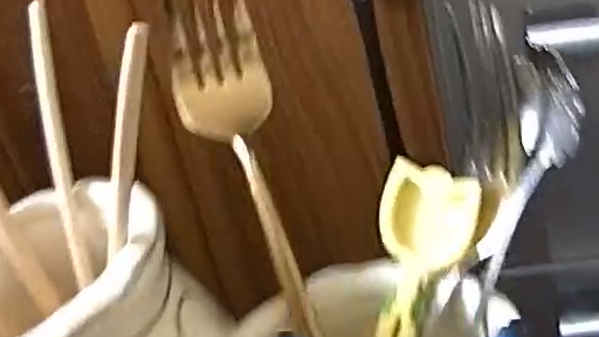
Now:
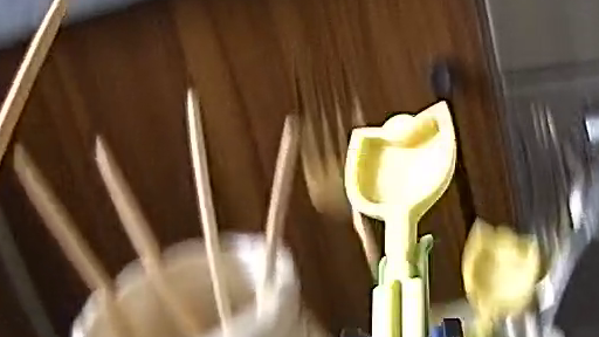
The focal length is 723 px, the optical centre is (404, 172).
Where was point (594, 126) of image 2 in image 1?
[537, 36]
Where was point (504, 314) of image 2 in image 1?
[435, 270]
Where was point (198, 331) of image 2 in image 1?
[56, 301]
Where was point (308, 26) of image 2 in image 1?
out of view
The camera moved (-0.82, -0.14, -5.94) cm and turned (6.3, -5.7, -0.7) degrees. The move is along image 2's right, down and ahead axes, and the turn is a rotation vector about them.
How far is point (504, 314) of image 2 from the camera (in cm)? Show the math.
Same point in image 1: (435, 270)
Lens distortion: small
Without the rotation = (435, 270) rotated by (-6.3, 5.7, 0.7) degrees = (507, 355)
Parallax in y = 355 − 314 = 41 px
Pixels from centre = 355 − 172 = 183 px
Depth = (focal length × move down − pixels from centre × move ahead) ÷ parallax = (723 × (-0.14) − 183 × (-5.94)) ÷ 41 = (-101.22 − (-1087.02)) ÷ 41 = 985.8 ÷ 41 = 24.0 cm
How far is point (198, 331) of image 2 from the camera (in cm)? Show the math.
Same point in image 1: (56, 301)
Lens distortion: too large to triangulate
Depth ≈ 25.9 cm
